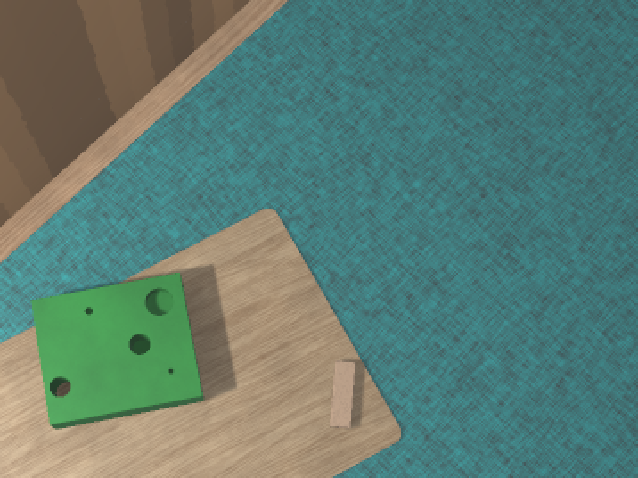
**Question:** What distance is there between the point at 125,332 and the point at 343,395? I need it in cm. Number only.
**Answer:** 23.3

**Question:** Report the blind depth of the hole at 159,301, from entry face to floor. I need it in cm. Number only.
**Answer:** 1.2

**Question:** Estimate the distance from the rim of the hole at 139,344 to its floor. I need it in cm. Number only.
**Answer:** 2.9

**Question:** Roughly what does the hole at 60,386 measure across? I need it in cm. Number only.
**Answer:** 2.1

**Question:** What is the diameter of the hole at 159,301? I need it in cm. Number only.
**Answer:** 2.9

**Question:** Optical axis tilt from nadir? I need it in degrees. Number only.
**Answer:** 19

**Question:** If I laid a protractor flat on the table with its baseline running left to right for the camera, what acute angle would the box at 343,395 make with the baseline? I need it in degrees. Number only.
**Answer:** 85

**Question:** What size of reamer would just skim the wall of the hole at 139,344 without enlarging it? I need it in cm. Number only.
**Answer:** 2.2

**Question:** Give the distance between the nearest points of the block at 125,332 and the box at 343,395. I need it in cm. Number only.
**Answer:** 13.2

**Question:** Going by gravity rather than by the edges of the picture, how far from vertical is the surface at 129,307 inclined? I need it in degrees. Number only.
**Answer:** 90

